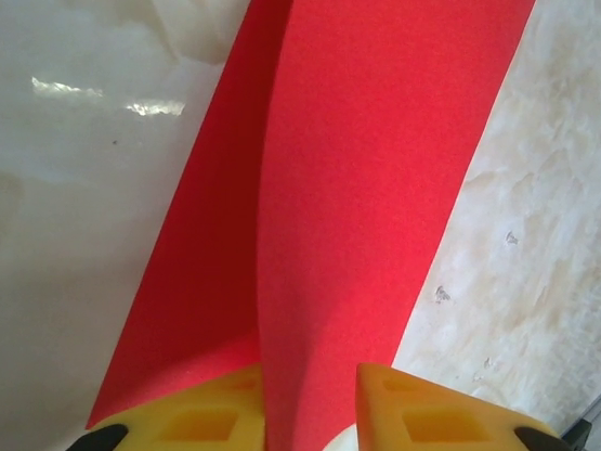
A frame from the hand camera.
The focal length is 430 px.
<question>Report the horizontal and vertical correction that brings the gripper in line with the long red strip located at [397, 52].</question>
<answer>Move 2.0cm to the right and 6.4cm up to align with the long red strip located at [397, 52].</answer>
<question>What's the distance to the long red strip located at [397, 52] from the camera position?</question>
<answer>It's roughly 11.2cm from the lens.</answer>
